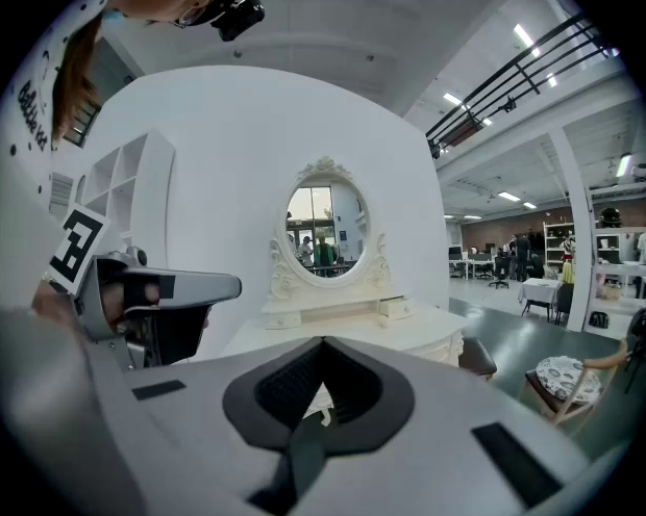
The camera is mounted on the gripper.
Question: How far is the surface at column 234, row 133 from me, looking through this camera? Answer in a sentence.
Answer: The surface at column 234, row 133 appears at a camera distance of 70.1 cm.

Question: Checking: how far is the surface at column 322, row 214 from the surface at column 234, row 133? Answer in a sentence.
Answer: The distance separating the surface at column 322, row 214 and the surface at column 234, row 133 is roughly 71.6 cm.

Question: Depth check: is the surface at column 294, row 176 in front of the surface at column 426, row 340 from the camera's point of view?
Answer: No

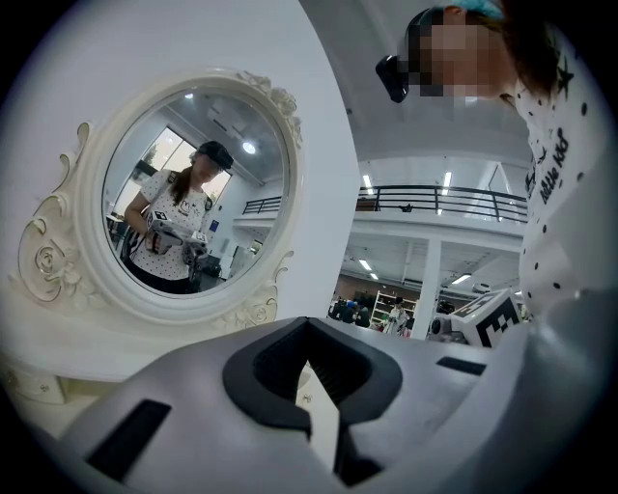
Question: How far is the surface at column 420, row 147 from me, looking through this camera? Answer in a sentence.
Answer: The surface at column 420, row 147 appears at a camera distance of 282.8 cm.

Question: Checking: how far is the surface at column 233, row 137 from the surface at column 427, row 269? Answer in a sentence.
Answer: The distance separating the surface at column 233, row 137 and the surface at column 427, row 269 is roughly 285.4 cm.

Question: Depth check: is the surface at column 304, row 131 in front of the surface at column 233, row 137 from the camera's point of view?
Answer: No

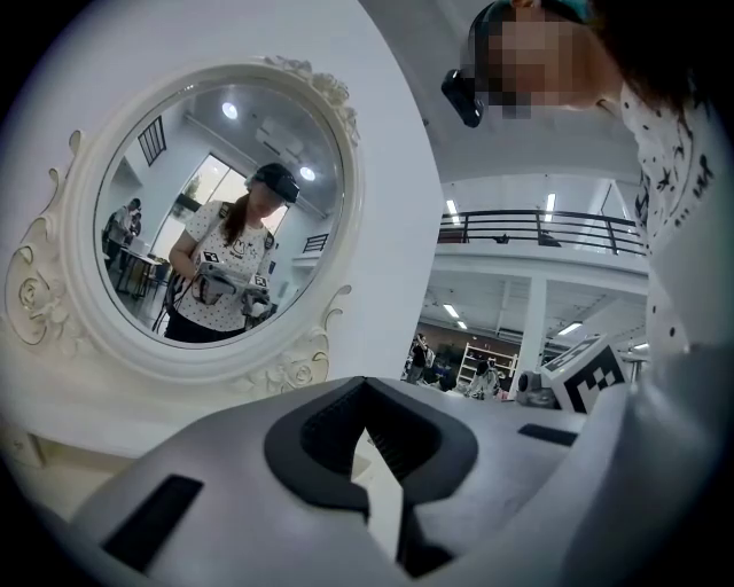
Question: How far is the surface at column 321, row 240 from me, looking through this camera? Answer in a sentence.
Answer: The surface at column 321, row 240 appears at a camera distance of 38.2 cm.

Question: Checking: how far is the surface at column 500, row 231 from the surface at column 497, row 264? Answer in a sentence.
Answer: The distance separating the surface at column 500, row 231 and the surface at column 497, row 264 is roughly 99.7 cm.

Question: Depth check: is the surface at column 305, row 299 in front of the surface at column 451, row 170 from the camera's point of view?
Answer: Yes

